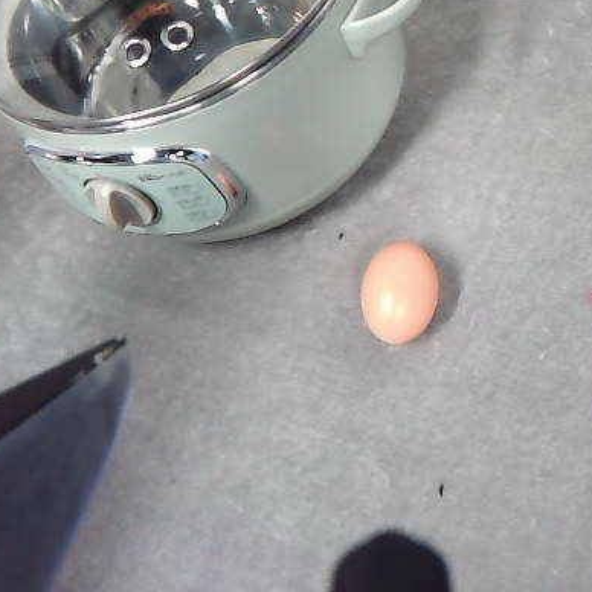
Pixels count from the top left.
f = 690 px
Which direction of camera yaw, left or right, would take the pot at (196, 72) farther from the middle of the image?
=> right
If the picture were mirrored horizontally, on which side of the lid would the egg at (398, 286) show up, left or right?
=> left
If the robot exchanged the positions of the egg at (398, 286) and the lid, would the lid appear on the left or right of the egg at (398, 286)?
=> right
